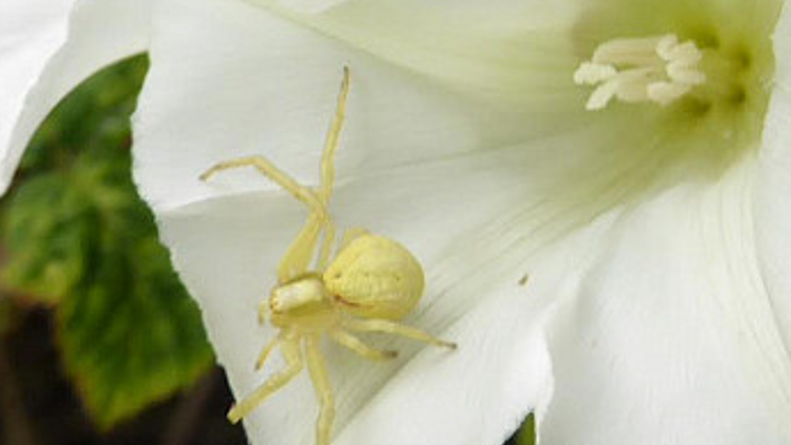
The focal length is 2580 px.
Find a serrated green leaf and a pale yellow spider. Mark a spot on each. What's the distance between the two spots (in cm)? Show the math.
Serrated green leaf: pixel (102, 258), depth: about 18.6 cm
Pale yellow spider: pixel (329, 303), depth: about 15.0 cm
Difference in the image plane: about 1.9 cm
Depth difference = 18.6 - 15.0 = 3.6 cm
Total distance = sqrt(difference in the image plane^2 + depth difference^2) = sqrt(1.9^2 + 3.6^2) = 4.1 cm
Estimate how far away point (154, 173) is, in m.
0.148
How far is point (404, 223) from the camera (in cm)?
15.3
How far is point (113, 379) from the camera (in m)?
0.184
